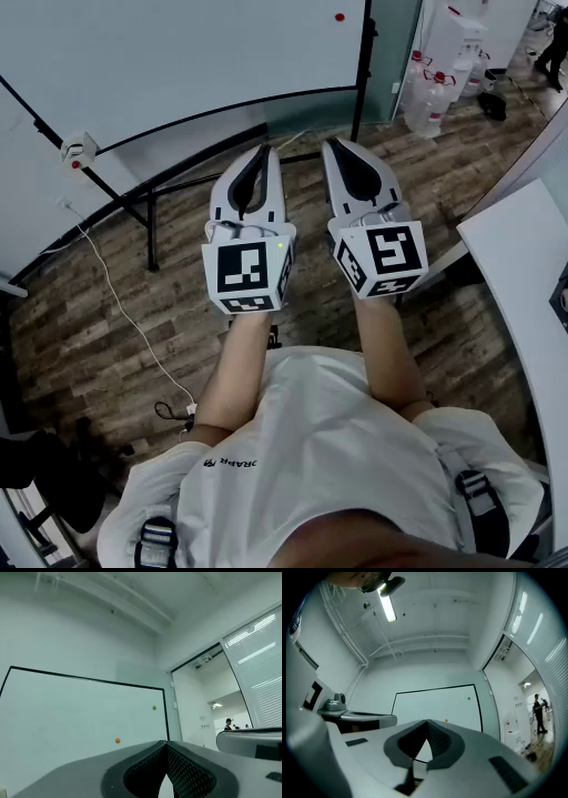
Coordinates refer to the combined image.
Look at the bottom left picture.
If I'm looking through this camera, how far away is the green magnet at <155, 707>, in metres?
Maybe 0.834 metres.
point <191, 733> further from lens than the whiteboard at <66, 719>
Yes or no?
yes
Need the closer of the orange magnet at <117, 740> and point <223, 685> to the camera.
That would be the orange magnet at <117, 740>.
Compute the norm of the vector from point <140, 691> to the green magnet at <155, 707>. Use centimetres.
Roughly 16.4 centimetres in a straight line.
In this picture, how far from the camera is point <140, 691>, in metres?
It's 0.855 metres away.
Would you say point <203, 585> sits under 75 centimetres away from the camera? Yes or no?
no
